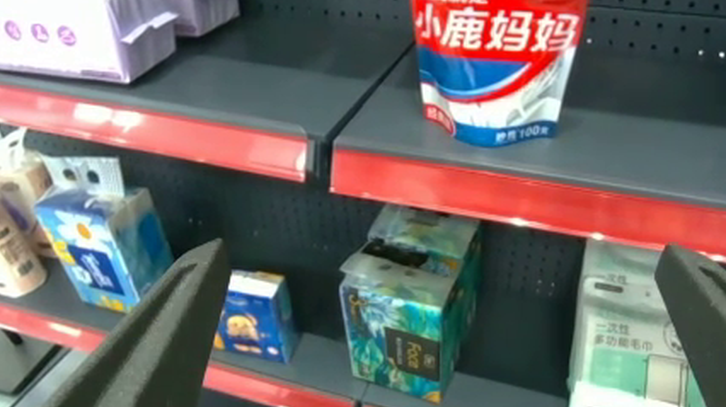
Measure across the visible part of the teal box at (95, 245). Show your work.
True size ≈ 14.4 cm
Endpoints: (63, 263), (155, 215)
Size in the image = √((155 − 63)² + (263 − 215)²) = 104 px
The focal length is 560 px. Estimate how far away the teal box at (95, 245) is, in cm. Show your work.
Distance = focal length × true size / size in the image = 560 × 14.4 / 104 = 77.5 cm
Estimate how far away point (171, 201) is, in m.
0.92
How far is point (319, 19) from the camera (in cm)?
70.0
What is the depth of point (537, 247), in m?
0.81
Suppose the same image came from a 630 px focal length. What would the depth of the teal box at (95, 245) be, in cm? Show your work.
Distance = focal length × true size / size in the image = 630 × 14.4 / 104 = 87.2 cm
